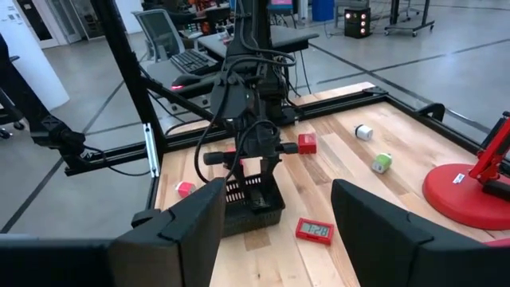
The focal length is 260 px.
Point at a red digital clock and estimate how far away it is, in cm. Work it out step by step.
Location: (314, 230)
Edge pixels: (296, 227), (332, 235)
Span in the image = √((332 - 296)² + (235 - 227)²) = 37 px
Real span ≈ 6.3 cm
Depth = focal length · real span / span in the image = 260 · 6.3 / 37 = 44.3 cm
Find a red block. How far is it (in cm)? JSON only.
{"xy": [307, 143], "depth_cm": 66.0}
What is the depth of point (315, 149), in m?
0.66
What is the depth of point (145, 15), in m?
2.87
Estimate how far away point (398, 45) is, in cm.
429.3
